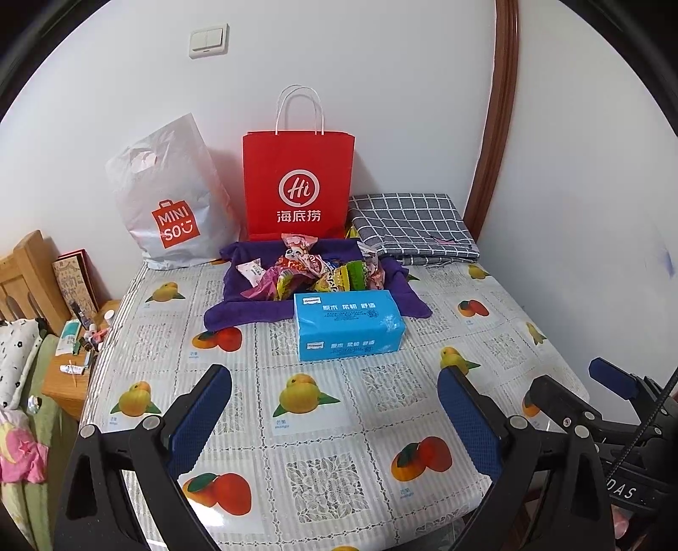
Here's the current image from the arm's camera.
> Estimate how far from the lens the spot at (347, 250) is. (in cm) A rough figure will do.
61 cm.
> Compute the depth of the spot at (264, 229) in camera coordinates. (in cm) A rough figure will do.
56 cm.
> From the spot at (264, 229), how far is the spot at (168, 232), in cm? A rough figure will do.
22 cm.
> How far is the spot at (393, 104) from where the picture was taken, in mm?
524 mm.
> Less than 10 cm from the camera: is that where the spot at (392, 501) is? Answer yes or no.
No.
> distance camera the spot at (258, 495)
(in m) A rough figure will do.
0.22 m.
